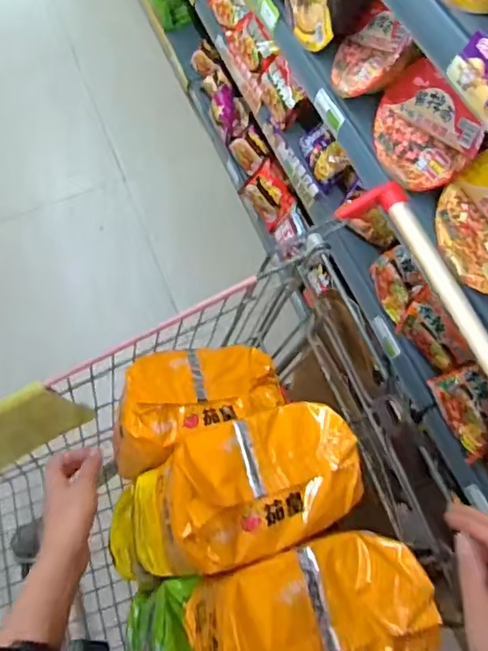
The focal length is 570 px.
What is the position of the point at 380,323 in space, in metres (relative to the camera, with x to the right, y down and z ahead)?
(0.247, -0.010, 1.058)

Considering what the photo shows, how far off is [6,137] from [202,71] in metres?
0.61

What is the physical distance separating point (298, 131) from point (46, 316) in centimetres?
84.0

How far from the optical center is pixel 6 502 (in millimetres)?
961

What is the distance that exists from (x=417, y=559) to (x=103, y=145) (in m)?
1.40

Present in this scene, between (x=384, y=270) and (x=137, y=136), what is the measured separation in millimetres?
1012

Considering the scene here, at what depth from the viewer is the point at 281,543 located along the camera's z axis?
63.3 cm

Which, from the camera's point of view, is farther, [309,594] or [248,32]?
[248,32]

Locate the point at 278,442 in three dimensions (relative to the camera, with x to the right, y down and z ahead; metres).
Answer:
(0.037, 0.124, 0.662)

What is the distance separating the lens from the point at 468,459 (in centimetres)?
95.2

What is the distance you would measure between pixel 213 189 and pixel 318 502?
122.9 centimetres

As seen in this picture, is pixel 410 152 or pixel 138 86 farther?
pixel 138 86

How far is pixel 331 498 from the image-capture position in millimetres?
653

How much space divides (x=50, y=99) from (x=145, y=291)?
2.282 ft

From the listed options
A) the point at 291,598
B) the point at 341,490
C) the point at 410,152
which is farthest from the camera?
the point at 410,152

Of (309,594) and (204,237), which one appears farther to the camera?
(204,237)

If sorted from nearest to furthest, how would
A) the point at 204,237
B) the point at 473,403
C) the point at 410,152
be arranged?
the point at 410,152
the point at 473,403
the point at 204,237

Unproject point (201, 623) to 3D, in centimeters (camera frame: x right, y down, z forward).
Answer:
(-4.5, 30.1, 64.7)

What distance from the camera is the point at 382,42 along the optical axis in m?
0.79

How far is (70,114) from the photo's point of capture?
163.2 centimetres

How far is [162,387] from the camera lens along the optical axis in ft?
2.44

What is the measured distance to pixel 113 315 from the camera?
5.029 ft

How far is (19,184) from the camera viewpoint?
5.140 feet
